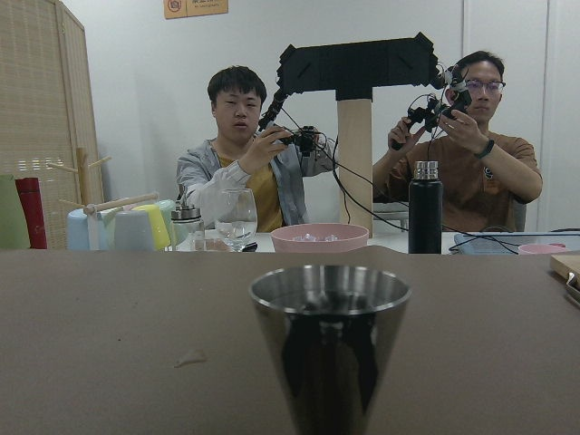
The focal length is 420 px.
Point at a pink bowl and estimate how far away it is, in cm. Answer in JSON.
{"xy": [324, 230], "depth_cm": 92.5}
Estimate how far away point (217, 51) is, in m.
2.499
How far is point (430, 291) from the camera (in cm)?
45.6
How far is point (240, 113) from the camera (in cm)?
141.2
